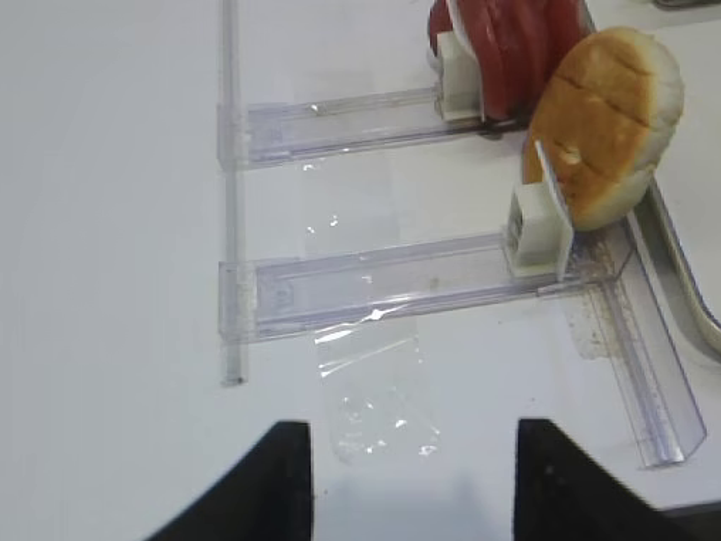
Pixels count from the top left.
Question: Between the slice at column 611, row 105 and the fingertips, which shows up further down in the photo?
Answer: The fingertips are further down in the photo.

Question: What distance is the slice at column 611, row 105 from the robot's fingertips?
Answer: About 8.4 inches from the slice at column 611, row 105.

